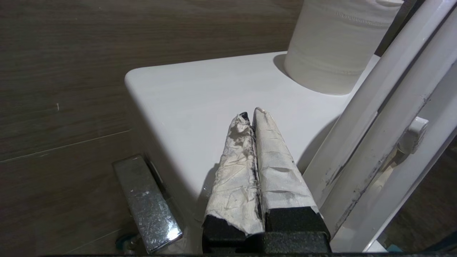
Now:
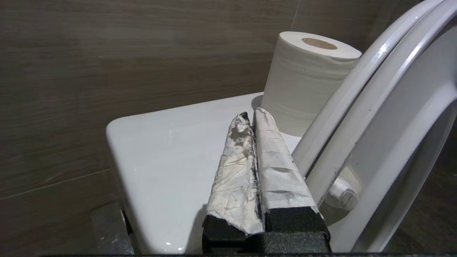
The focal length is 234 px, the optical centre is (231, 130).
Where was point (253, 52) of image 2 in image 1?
[269, 10]
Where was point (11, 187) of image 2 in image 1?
[15, 148]
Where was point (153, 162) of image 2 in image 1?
[184, 110]
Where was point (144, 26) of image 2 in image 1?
out of view
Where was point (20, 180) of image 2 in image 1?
[24, 140]
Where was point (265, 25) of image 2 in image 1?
out of view
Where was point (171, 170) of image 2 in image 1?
[204, 118]
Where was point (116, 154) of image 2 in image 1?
[141, 101]
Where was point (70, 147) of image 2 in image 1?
[77, 106]
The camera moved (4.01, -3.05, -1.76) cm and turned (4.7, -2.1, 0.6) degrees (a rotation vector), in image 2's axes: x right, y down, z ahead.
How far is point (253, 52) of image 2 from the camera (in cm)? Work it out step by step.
In image 1: (269, 10)
Lens distortion: small
Corrected for the turn = (269, 10) rotated by (-4.7, 2.1, -0.6) degrees = (275, 32)
Parallax in x = 275 - 253 = 22 px
Pixels from centre = 275 - 231 = 44 px
Depth = (focal length * move right - pixels from centre * move ahead) / parallax = (234 * 4.01 - 44 * (-1.76)) / 22 = (938.34 - (-77.44)) / 22 = 1015.78 / 22 = 46.2 cm
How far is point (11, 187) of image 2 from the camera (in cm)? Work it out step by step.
In image 1: (15, 148)
Lens distortion: small
Corrected for the turn = (15, 148) rotated by (-4.7, 2.1, -0.6) degrees = (29, 169)
Parallax in x = 29 - 11 = 18 px
Pixels from centre = 29 - 231 = -202 px
Depth = (focal length * move right - pixels from centre * move ahead) / parallax = (234 * 4.01 - (-202) * (-1.76)) / 18 = (938.34 - 355.52) / 18 = 582.82 / 18 = 32.4 cm
